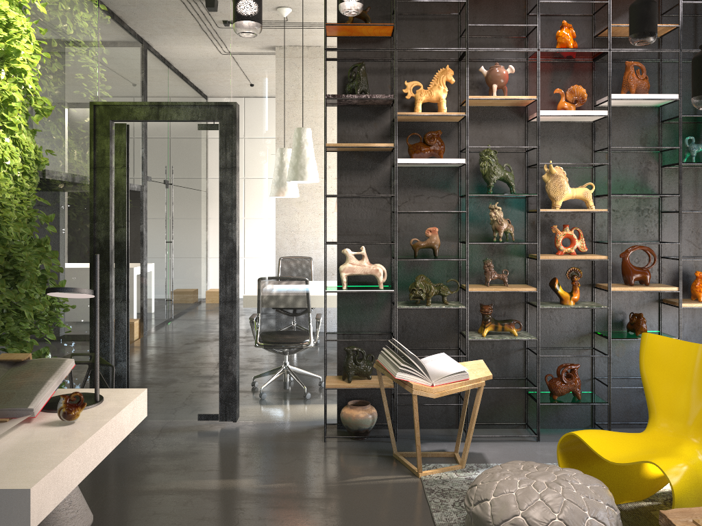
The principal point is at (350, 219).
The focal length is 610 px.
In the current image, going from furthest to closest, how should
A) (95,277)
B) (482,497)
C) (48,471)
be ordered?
(482,497), (95,277), (48,471)

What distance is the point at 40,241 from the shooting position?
14.6 feet

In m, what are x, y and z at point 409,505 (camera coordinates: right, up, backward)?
(0.32, -1.56, -3.29)

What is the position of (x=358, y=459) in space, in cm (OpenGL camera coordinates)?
(5, -156, -392)

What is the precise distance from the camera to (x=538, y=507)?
8.39ft

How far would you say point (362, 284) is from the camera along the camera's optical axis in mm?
4485

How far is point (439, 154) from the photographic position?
4.29 m

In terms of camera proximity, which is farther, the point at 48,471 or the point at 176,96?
the point at 176,96

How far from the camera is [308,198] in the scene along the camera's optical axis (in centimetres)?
455

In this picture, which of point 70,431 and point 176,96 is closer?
point 70,431

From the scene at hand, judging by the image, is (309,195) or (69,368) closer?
(69,368)

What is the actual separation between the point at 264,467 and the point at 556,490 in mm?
1885

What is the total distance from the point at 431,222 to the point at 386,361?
45.6 inches

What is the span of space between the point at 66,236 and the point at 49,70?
4.10 ft

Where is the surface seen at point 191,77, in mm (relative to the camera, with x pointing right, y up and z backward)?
(-1193, 1059, -4537)

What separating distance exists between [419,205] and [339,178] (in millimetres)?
632

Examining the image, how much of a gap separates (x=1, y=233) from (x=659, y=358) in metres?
4.06

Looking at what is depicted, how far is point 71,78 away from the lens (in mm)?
4527

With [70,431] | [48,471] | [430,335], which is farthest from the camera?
[430,335]

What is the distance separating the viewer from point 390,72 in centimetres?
449

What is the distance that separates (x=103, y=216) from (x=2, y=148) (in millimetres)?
821

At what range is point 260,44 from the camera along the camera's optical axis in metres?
4.54

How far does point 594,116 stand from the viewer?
430cm
